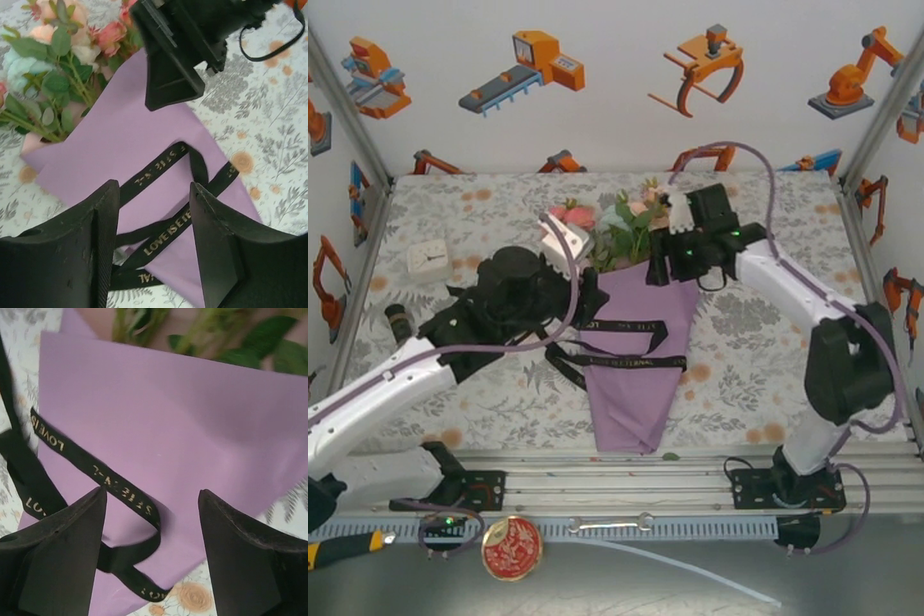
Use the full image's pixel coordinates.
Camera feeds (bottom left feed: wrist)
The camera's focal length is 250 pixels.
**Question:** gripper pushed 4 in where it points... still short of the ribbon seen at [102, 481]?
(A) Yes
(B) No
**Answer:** B

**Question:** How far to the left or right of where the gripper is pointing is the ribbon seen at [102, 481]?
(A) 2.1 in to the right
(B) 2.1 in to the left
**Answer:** B

